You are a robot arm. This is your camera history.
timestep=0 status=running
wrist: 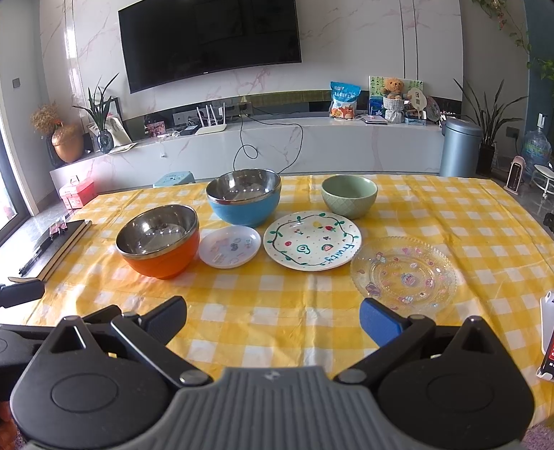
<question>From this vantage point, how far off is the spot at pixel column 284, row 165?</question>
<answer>Roughly 1.60 m.</answer>
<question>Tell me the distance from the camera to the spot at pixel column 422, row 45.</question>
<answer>Roughly 1.28 m.</answer>
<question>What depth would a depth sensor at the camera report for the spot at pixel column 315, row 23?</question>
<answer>Roughly 1.31 m.</answer>
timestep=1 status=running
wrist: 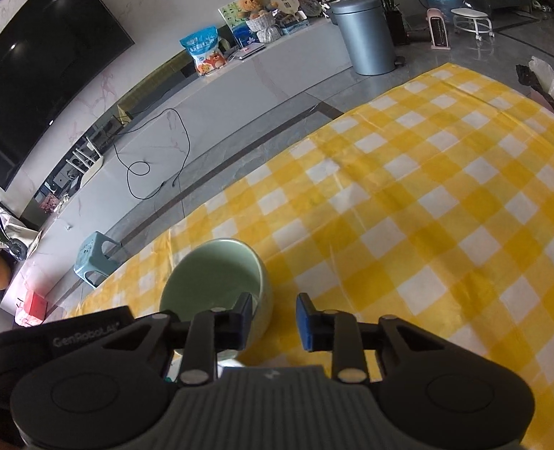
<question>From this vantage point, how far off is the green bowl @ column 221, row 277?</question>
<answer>Roughly 0.20 m.</answer>
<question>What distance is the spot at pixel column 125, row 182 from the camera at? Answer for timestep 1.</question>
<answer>Roughly 1.20 m.</answer>
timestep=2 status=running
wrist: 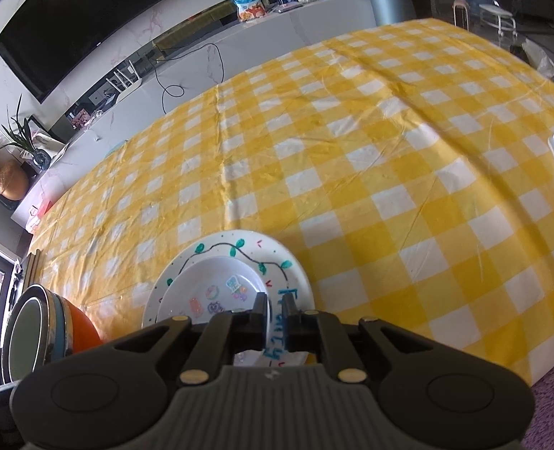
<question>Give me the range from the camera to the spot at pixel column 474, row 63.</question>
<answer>Roughly 0.26 m.</answer>
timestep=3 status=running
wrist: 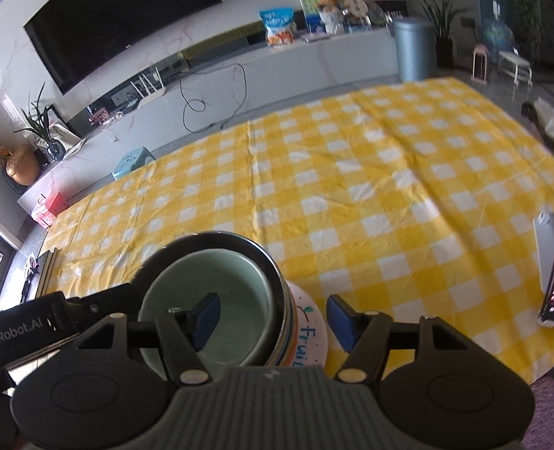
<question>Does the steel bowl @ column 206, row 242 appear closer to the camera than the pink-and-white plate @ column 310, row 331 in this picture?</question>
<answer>Yes.</answer>
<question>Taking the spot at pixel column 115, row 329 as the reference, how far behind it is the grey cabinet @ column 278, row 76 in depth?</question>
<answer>Roughly 1.26 m.</answer>
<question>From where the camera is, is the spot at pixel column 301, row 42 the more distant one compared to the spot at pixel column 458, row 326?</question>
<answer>Yes.</answer>
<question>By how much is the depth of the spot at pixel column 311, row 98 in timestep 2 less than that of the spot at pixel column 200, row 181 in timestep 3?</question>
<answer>0.12 m.</answer>
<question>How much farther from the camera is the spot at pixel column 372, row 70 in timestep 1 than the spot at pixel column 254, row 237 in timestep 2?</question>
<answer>0.90 m.</answer>
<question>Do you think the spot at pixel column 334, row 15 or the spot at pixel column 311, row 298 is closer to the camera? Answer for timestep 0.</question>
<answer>The spot at pixel column 311, row 298.</answer>
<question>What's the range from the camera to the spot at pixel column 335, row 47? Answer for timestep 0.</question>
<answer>Roughly 1.39 m.</answer>
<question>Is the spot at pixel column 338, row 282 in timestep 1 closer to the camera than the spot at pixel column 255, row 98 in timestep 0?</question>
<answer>Yes.</answer>
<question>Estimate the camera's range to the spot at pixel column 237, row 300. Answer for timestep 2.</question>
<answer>Roughly 0.17 m.</answer>
